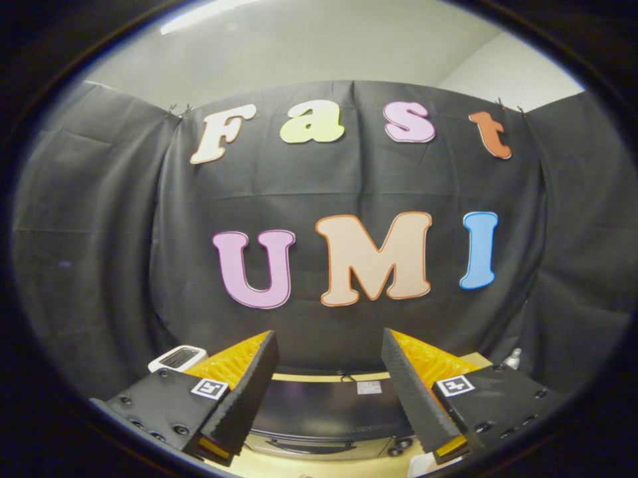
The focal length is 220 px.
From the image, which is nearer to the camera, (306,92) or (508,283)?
(508,283)

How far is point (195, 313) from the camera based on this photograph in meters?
0.690

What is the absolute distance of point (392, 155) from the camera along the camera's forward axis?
2.094ft

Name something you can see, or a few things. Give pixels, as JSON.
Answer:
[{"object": "toaster oven", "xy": [330, 411]}]

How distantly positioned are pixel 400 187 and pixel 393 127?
273 millimetres

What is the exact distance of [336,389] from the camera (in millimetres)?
360

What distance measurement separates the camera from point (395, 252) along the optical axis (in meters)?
0.625

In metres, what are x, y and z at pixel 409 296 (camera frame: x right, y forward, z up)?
(0.283, 0.624, -0.208)

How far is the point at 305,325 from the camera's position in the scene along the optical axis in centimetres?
65.2

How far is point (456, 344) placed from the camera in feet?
2.003

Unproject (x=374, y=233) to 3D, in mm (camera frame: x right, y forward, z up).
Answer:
(164, 633, 20)

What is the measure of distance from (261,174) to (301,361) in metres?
0.750

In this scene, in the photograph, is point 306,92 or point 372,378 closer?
point 372,378

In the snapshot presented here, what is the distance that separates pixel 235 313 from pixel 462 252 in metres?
0.811

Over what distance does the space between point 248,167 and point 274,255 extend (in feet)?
1.176

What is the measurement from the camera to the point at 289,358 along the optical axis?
65.6cm

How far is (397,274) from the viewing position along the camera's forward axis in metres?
0.625
